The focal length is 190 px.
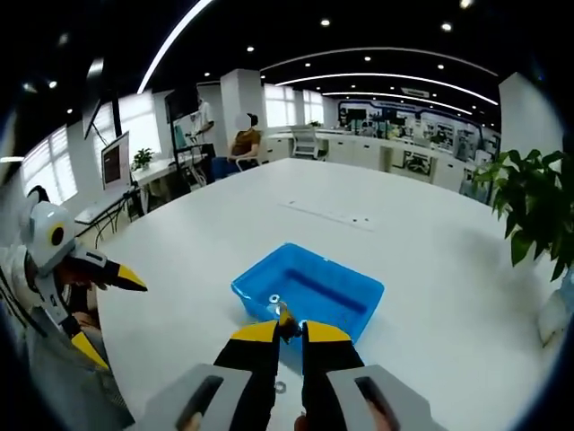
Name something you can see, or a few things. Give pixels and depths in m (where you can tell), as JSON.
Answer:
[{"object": "tweezers", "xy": [284, 315]}, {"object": "blue container", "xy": [309, 288], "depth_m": 0.283}]

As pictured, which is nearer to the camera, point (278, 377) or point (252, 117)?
point (278, 377)

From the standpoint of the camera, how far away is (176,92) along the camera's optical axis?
127.7cm

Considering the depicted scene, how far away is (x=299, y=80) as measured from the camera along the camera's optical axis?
12.551 feet

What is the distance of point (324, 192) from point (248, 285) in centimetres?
45.0

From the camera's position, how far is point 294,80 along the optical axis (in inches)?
152.43

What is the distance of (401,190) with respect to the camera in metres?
0.62

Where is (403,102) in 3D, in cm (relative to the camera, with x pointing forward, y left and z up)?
(396.5, -337.5, 370.5)

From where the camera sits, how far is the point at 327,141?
244.6 cm

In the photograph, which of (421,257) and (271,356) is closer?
(271,356)

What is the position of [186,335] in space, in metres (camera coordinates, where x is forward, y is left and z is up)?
(0.213, 0.150, -0.156)

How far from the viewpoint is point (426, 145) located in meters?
2.74

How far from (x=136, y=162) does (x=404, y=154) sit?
5.01 m

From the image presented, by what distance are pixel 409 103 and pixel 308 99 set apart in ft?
10.25

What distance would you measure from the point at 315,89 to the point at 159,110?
451.1 centimetres

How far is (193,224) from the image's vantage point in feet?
1.62

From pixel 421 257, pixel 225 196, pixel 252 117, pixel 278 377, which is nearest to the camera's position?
pixel 278 377

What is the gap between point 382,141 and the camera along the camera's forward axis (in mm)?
2118
